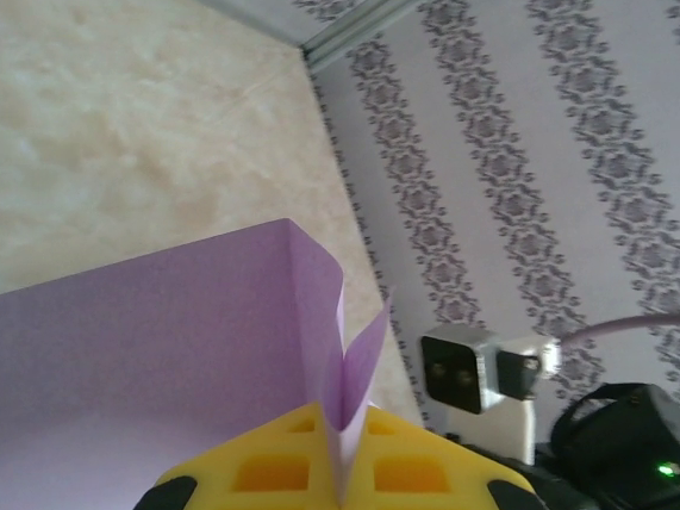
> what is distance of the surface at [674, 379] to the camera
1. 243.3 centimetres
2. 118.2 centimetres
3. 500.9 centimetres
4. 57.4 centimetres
4.
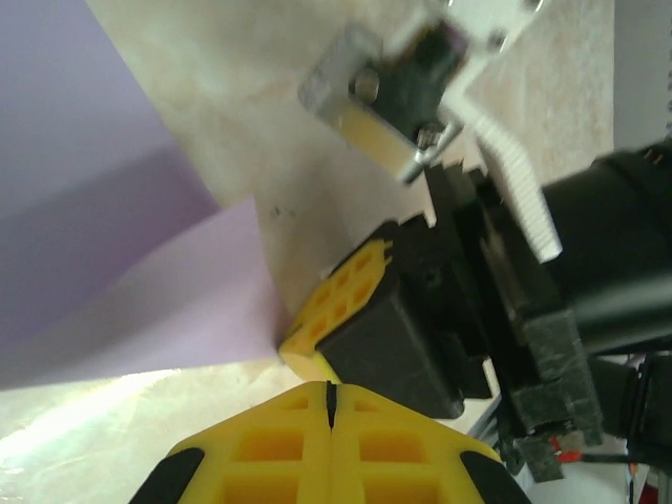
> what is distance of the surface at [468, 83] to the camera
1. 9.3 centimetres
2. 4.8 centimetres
1.
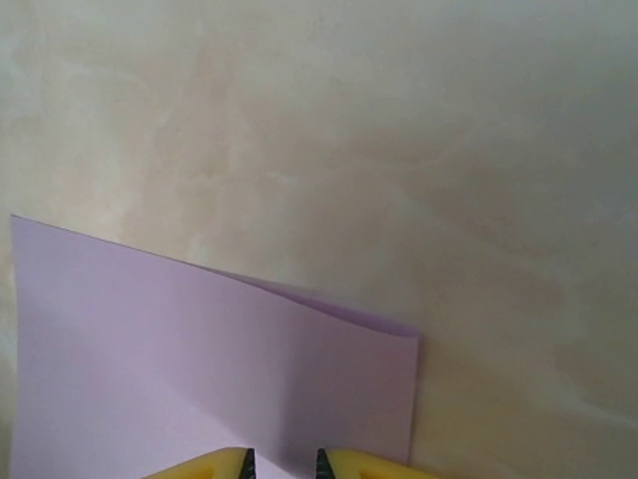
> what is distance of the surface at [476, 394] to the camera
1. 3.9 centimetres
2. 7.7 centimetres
2.
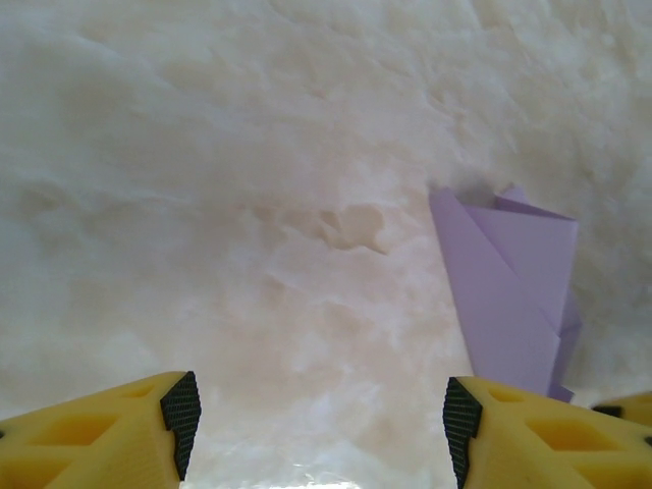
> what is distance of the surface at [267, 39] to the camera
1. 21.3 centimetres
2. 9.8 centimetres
1.
